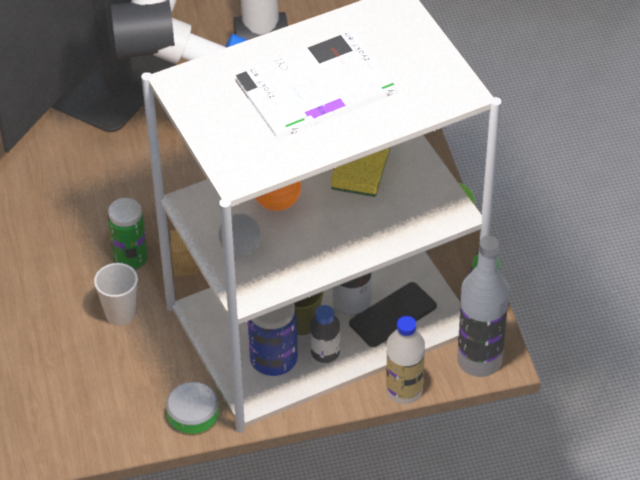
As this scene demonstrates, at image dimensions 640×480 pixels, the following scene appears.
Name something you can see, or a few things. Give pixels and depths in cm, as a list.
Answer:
- jar [274,341]: 330.5 cm
- bottle [325,335]: 334.3 cm

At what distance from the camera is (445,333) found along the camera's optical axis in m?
3.437

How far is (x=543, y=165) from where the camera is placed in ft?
15.311

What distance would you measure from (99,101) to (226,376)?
2.239 ft

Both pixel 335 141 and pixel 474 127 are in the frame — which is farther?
pixel 474 127

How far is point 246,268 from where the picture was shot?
10.428ft

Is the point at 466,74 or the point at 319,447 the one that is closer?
the point at 466,74

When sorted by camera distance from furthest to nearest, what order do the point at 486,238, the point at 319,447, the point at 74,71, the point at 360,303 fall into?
the point at 319,447, the point at 74,71, the point at 360,303, the point at 486,238

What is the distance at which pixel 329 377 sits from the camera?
3.381m

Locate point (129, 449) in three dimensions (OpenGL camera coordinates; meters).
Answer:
(-0.308, -0.338, -3.308)

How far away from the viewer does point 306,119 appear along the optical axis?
2.985 meters

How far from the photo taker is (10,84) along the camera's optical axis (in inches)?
138.02

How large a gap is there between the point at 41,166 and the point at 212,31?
45.6 centimetres

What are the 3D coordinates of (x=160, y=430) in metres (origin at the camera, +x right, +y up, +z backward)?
(-0.259, -0.310, -3.332)

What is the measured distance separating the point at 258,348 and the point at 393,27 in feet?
1.905

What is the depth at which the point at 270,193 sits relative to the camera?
10.508 ft

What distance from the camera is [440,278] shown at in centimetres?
351.4

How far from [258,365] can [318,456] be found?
2.736 feet
